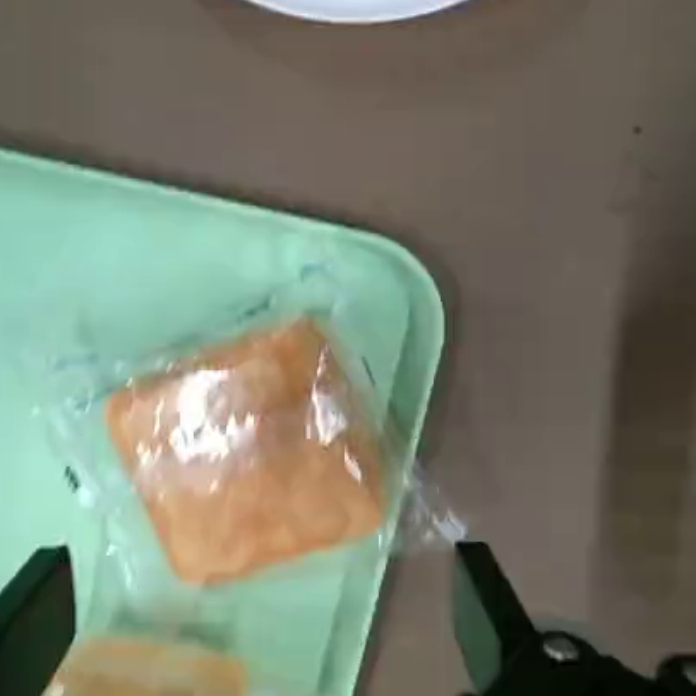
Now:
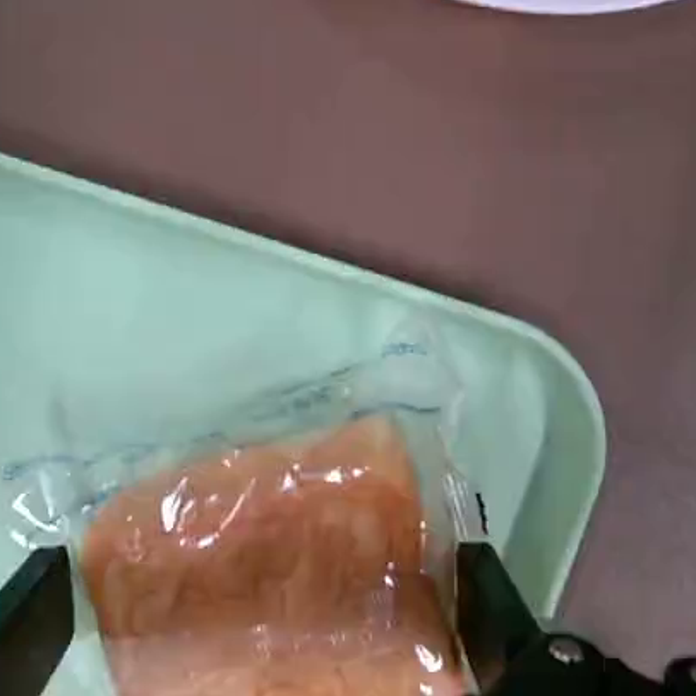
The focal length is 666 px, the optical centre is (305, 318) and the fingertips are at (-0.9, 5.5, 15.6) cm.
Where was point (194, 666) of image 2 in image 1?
[183, 473]
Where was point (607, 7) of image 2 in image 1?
[415, 12]
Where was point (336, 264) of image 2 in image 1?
[252, 208]
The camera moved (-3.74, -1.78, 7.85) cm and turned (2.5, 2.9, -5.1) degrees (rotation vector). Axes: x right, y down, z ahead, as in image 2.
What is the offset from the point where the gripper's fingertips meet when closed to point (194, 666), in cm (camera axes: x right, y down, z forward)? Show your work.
Same point in image 1: (183, 473)
Lens distortion: small
Corrected for the turn = (183, 473) rotated by (-2.5, -2.9, 5.1) degrees = (131, 493)
Parallax in y = 493 - 666 = -173 px
Pixels from centre = 493 - 318 = 175 px
Depth = (focal length · move down - pixels from centre · move ahead) / parallax = (666 · (-1.78) - 175 · 7.85) / (-173) = (-1185.48 - 1373.75) / (-173) = -2559.23 / (-173) = 14.8 cm
Right of the camera = (x - centre x) · depth / focal length = (194 - 305) · 14.8 / 666 = -2.5 cm
Down from the camera = (y - centre y) · depth / focal length = (666 - 318) · 14.8 / 666 = 7.7 cm
From the fingertips = (right, down, depth) - fingertips = (-2.5, 7.7, 14.8) - (-0.9, 5.5, 15.6) = (-1.6, 2.2, -0.8) cm
Between the fingers? no
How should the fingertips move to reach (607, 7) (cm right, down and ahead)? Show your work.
Same point in image 1: (415, 12)
Lens distortion: small
Corrected for the turn = (415, 12) rotated by (-2.5, -2.9, 5.1) degrees = (404, 58)
Parallax in x = 404 - 607 = -203 px
Pixels from centre = 404 - 305 = 99 px
Depth = (focal length · move right - pixels from centre · move ahead) / parallax = (666 · (-3.74) - 99 · 7.85) / (-203) = (-2490.84 - 777.15) / (-203) = -3267.99 / (-203) = 16.1 cm
Right of the camera = (x - centre x) · depth / focal length = (607 - 305) · 16.1 / 666 = 7.3 cm
Down from the camera = (y - centre y) · depth / focal length = (7 - 318) · 16.1 / 666 = -7.5 cm
From the fingertips = (right, down, depth) - fingertips = (7.3, -7.5, 16.1) - (-0.9, 5.5, 15.6) = (8.2, -13.0, 0.5) cm
Between the fingers? no
